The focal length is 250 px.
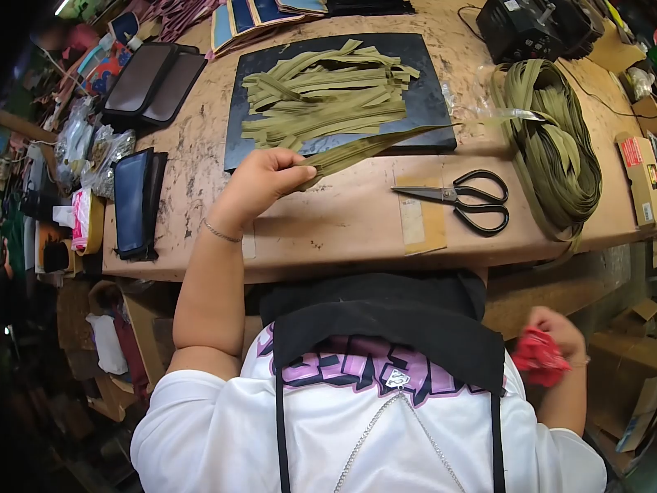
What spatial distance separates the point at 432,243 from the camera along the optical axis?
0.381 meters

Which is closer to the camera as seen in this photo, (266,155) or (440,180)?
(266,155)

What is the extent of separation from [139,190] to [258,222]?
302 millimetres

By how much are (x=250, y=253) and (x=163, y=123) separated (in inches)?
16.16

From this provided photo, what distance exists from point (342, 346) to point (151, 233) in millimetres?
456

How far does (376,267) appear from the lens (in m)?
0.411

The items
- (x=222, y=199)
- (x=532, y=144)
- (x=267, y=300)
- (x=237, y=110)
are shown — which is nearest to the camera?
(x=222, y=199)

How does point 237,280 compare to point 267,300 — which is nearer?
point 237,280

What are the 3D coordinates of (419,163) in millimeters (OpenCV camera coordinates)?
(150, -141, 389)

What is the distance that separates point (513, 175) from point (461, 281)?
0.230 meters

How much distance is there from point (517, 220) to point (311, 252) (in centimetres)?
36.9

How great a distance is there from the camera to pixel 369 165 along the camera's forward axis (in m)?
0.399

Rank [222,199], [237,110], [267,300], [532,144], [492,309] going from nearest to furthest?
[222,199] < [532,144] < [237,110] < [267,300] < [492,309]

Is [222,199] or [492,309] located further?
[492,309]

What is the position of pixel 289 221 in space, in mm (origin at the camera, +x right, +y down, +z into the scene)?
(-66, -41, 414)

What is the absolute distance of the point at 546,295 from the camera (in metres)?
0.540

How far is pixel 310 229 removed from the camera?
0.408 metres

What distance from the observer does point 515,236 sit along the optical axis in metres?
0.362

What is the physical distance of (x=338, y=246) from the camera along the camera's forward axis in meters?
0.401

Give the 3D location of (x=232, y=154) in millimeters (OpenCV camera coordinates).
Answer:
(-175, -162, 409)

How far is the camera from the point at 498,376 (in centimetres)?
17.7

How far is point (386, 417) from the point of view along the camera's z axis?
176mm

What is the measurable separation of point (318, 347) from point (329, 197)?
251mm
